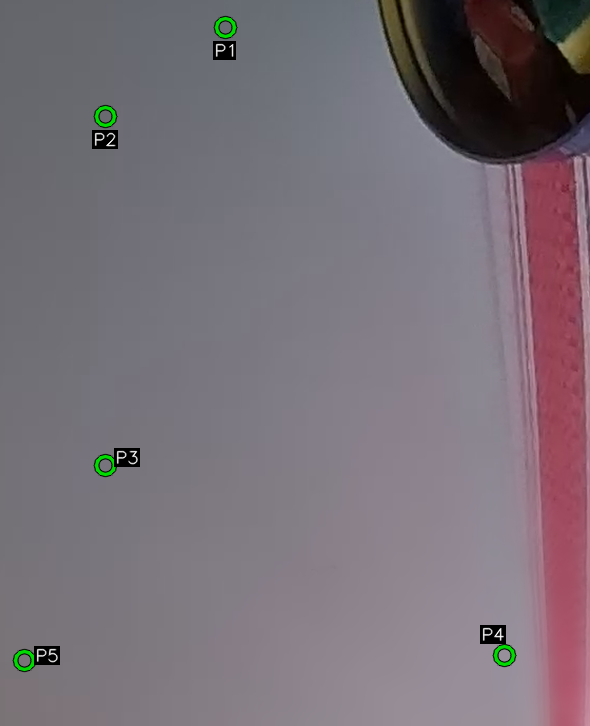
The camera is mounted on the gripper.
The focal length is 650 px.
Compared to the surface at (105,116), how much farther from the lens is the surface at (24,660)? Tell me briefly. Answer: Approximately 0.068 meters.
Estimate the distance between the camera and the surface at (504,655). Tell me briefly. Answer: The depth is 0.498 meters.
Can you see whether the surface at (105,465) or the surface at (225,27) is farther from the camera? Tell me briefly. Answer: The surface at (105,465) is further.
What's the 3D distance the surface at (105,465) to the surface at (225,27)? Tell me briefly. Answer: Just about 0.275 meters.
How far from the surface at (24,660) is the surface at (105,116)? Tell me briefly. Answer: Around 0.376 meters.
